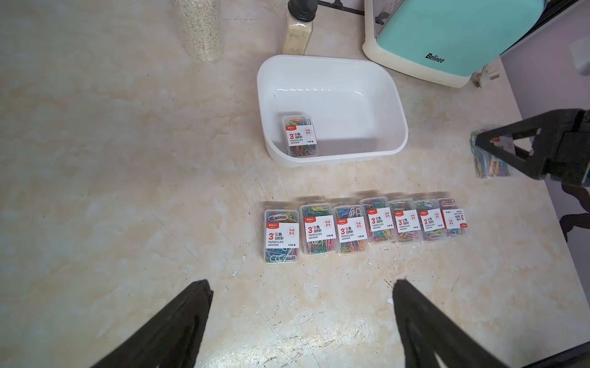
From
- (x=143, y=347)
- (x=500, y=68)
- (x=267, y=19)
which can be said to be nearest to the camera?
(x=143, y=347)

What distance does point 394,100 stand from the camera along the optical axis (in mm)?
360

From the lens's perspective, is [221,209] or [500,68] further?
[500,68]

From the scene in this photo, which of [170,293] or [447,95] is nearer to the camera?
[170,293]

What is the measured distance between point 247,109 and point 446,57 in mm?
420

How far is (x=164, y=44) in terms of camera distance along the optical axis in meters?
0.335

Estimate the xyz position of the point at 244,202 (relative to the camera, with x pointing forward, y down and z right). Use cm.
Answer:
(30.8, 3.5, -7.7)

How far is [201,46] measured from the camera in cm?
31.8

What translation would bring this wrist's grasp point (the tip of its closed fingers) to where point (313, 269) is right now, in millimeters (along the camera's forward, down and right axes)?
(215, 79, 25)

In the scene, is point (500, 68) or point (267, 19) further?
point (500, 68)

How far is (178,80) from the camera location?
0.326 meters

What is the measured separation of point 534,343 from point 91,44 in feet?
2.868

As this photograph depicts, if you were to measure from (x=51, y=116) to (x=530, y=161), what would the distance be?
1.904 feet

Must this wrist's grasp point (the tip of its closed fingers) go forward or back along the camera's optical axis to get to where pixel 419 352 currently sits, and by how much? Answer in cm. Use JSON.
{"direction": "back", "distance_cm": 1.9}

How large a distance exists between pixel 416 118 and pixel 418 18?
167 millimetres

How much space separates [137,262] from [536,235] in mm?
735

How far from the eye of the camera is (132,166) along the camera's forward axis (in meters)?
0.281

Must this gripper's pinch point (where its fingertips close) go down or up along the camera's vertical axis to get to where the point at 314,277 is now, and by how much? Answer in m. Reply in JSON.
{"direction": "down", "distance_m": 0.089}

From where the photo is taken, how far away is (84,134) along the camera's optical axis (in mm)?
275

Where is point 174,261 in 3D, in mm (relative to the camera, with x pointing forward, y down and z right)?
(267, 102, -158)

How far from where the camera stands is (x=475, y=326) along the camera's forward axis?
0.353 meters

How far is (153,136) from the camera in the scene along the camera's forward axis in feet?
0.974

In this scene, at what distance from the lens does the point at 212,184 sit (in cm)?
30.2

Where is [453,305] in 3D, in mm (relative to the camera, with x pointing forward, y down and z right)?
(352, 205, 268)

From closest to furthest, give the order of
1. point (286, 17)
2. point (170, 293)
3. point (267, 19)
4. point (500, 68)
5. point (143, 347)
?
point (143, 347), point (170, 293), point (286, 17), point (267, 19), point (500, 68)

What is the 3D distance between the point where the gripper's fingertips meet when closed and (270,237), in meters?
0.190

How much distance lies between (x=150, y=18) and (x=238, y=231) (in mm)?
358
